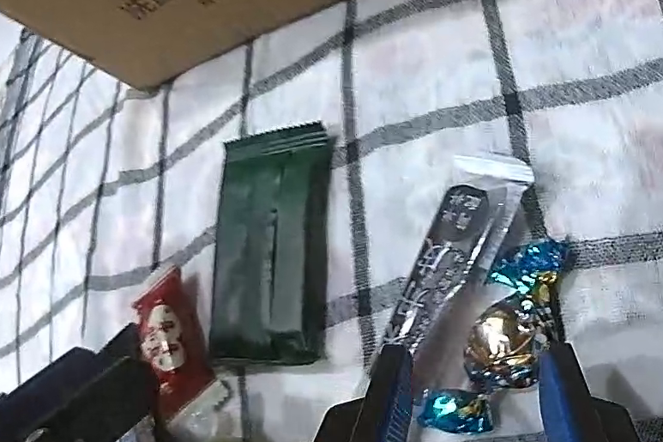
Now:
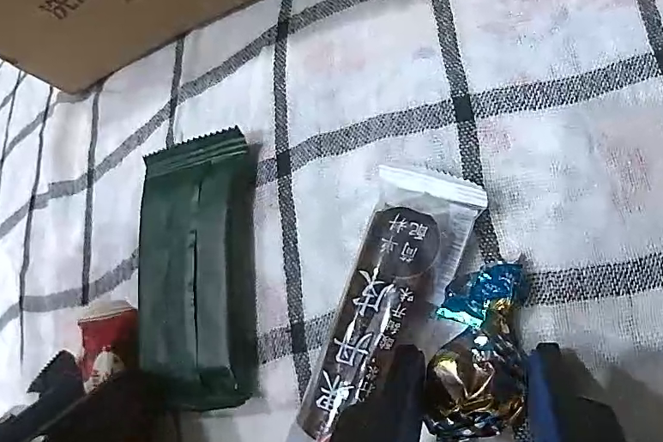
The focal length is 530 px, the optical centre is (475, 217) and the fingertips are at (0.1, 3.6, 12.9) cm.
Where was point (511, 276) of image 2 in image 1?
[558, 253]
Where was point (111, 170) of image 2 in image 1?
[183, 159]
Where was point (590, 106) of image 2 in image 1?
[621, 101]
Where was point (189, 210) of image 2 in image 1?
[270, 192]
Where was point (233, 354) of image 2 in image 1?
[307, 317]
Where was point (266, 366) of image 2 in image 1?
[332, 329]
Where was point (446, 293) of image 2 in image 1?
[496, 259]
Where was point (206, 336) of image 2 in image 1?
[278, 302]
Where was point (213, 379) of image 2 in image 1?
[282, 343]
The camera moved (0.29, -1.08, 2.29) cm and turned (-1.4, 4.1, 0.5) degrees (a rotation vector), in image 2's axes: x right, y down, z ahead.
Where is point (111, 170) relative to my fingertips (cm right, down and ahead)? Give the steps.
Same point in image 1: (183, 159)
Lens distortion: too large to triangulate
Estimated depth ≈ 18.7 cm
Right of the camera ≈ -15.6 cm
Down from the camera ≈ -2.0 cm
From the fingertips = (right, down, depth) − fingertips = (-15.6, -2.0, 18.7) − (0.1, 3.6, 12.9) = (-15.7, -5.6, 5.8) cm
Is that point where the fingertips would close? no
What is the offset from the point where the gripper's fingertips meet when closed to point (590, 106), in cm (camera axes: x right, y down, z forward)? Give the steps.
Same point in image 1: (621, 101)
Lens distortion: too large to triangulate
Estimated depth ≈ 13.9 cm
Right of the camera = (x − centre x) × depth / focal length = (590 − 475) × 13.9 / 530 = 3.0 cm
Down from the camera = (y − centre y) × depth / focal length = (106 − 217) × 13.9 / 530 = -2.9 cm
From the fingertips = (right, down, depth) − fingertips = (3.0, -2.9, 13.9) − (0.1, 3.6, 12.9) = (2.9, -6.5, 1.0) cm
Is that point where the fingertips would close? no
